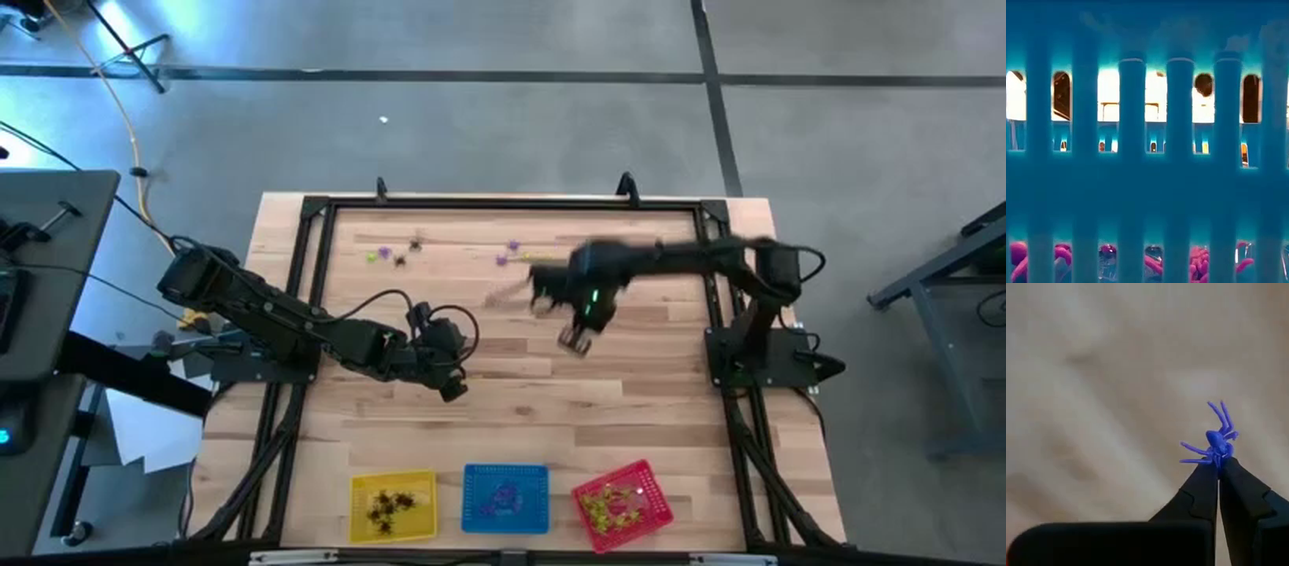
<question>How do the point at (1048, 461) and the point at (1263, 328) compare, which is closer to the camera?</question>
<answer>point at (1263, 328)</answer>
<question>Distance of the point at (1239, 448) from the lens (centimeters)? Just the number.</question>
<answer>19.7</answer>
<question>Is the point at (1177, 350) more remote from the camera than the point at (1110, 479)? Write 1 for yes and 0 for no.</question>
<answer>0</answer>
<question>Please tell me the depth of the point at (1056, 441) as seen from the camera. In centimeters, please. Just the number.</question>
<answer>22.0</answer>
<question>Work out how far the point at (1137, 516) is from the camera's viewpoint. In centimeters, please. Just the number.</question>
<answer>24.8</answer>
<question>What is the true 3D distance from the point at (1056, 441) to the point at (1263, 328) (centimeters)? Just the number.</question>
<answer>17.6</answer>
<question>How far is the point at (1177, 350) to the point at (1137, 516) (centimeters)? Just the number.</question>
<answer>16.1</answer>
